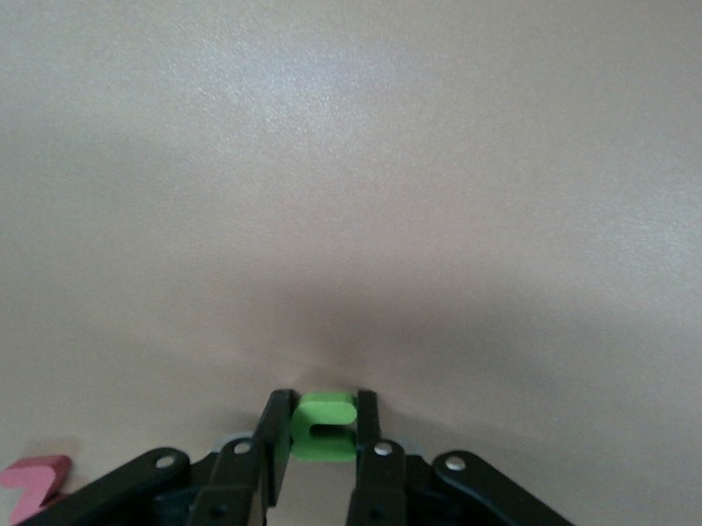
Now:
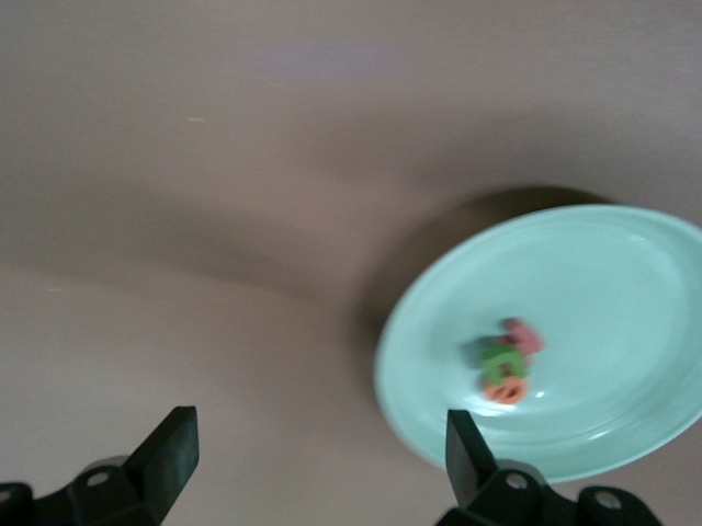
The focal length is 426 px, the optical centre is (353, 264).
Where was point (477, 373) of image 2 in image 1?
out of view
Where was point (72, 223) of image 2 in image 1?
[613, 439]
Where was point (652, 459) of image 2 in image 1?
out of view
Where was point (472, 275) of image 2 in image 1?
out of view
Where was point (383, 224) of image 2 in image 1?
out of view
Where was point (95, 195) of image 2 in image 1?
[667, 403]
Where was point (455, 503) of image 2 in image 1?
on the gripper
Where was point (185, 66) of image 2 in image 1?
out of view
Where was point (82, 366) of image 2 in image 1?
out of view
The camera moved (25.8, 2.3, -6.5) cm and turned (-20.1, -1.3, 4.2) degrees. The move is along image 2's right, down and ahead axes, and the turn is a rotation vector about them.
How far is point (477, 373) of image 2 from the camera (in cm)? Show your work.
In image 1: out of view, so can't triangulate
Depth by eye ≈ 26.8 cm
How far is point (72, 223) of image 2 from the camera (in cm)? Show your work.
In image 1: (613, 439)
Lens distortion: small
Without the rotation = (613, 439) rotated by (20.1, 1.3, -4.2) degrees = (614, 264)
Shift in x = 614 - 72 = 542 px
Pixels from centre = 614 - 353 = 261 px
Depth = (focal length * move right - pixels from centre * move ahead) / shift = (426 * 25.8 - 261 * (-6.5)) / 542 = (10990.8 - (-1696.5)) / 542 = 12687.3 / 542 = 23.4 cm
